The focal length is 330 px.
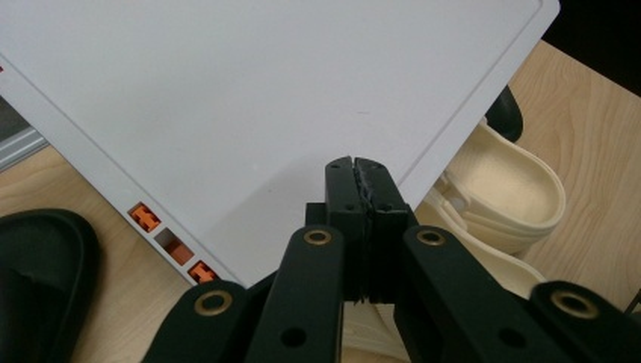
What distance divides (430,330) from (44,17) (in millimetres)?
177

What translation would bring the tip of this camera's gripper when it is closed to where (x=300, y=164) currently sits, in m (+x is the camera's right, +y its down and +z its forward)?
(-0.017, -0.008, 0.007)

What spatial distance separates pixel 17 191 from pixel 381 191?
0.322m

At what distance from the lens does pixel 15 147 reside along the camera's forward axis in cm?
29.5

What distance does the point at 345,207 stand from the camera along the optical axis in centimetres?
7.9

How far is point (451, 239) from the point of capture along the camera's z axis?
72 mm

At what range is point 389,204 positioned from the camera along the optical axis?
0.260 feet

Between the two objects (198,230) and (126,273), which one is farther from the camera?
(126,273)

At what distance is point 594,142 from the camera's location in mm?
379

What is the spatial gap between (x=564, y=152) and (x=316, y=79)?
0.358 meters

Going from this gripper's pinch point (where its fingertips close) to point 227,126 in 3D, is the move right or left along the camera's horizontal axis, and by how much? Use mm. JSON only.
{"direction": "left", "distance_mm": 44}

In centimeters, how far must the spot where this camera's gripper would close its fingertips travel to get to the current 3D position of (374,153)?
2.1

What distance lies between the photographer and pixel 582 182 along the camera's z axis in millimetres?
349

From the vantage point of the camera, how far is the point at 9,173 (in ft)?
0.898

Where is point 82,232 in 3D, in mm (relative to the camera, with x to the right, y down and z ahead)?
(-177, 37, 241)

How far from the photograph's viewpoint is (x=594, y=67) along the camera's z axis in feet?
1.582

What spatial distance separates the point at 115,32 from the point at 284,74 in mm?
71

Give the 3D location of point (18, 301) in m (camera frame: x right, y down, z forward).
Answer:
(-0.184, 0.073, 0.199)

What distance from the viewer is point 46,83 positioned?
0.385 ft

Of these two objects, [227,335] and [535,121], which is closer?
[227,335]

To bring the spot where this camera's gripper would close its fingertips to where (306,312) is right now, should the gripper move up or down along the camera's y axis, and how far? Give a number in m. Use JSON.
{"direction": "down", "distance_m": 0.019}

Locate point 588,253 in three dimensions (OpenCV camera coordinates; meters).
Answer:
(0.255, 0.068, 0.309)

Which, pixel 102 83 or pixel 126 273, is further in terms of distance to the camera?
pixel 126 273

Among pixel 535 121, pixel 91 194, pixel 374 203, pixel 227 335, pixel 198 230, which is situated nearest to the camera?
pixel 227 335

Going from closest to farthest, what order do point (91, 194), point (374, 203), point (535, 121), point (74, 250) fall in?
point (374, 203) → point (74, 250) → point (91, 194) → point (535, 121)

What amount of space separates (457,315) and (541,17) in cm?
19.3

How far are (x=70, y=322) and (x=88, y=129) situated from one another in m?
0.177
